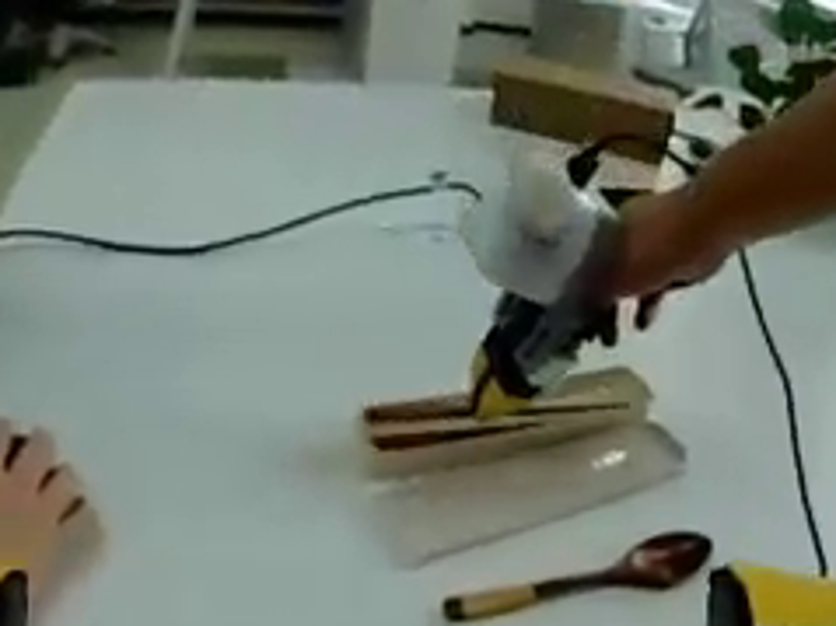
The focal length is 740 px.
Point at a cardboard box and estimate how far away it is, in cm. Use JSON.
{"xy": [547, 99], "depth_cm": 116.9}
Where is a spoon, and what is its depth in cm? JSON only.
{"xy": [666, 561], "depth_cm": 41.8}
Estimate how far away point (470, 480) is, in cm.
48.6
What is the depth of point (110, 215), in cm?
77.2
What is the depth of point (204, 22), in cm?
492.1
